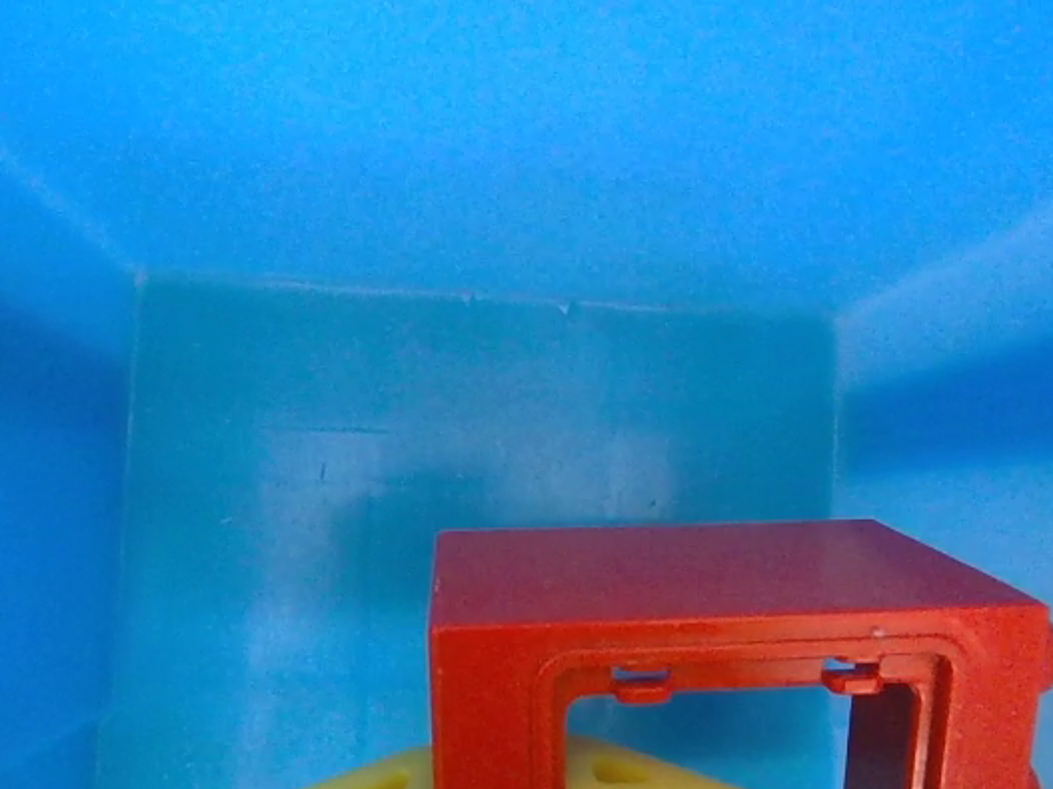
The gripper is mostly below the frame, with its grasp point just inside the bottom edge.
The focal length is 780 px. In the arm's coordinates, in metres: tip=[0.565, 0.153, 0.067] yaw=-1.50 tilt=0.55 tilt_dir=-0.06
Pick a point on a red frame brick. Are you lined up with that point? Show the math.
Red frame brick: pixel (708, 580)
Spot straight below the gripper: (499, 775)
Offset right in the picture: about 0.020 m
Offset up in the picture: about 0.024 m
Picture right, in the arm's axes = (cos(yaw), sin(yaw)) = (cos(-1.50), sin(-1.50)) = (0.071, -0.997)
Picture up, in the arm's axes = (-sin(yaw), cos(yaw)) = (0.997, 0.071)
Move = offset right * picture right + offset up * picture up = 0.020 * (0.071, -0.997) + 0.024 * (0.997, 0.071) = (0.025, -0.018) m
Goal = tip + move = (0.565, 0.153) + (0.025, -0.018) = (0.590, 0.135) m
Distance to move = sqrt(0.025^2 + (-0.018)^2) = 0.031 m
Lined up (within 0.02 m)? 0.031 >= 0.02, so no
